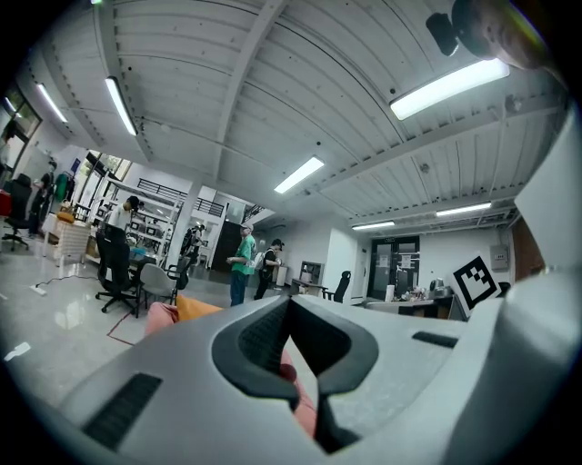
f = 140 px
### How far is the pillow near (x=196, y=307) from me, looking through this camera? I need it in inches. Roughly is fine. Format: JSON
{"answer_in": 17}

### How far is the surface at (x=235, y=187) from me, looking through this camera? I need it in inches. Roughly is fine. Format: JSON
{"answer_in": 135}

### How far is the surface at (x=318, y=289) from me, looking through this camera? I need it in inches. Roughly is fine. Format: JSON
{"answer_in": 134}

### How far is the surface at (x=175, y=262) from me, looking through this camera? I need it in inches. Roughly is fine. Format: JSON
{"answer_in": 100}

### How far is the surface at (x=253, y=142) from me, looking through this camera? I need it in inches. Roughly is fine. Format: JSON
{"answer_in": 77}

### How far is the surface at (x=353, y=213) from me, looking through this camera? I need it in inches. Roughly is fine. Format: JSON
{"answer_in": 152}

